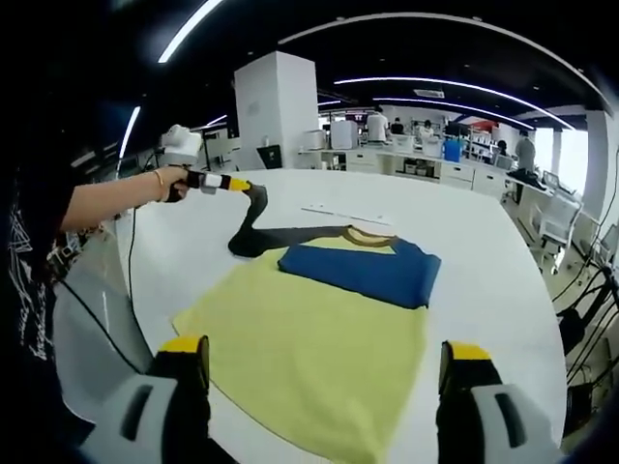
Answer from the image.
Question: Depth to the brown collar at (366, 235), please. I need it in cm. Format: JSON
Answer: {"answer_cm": 48.0}

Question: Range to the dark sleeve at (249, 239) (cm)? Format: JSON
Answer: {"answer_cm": 50.6}

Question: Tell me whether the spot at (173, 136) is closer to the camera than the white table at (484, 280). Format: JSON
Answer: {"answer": true}

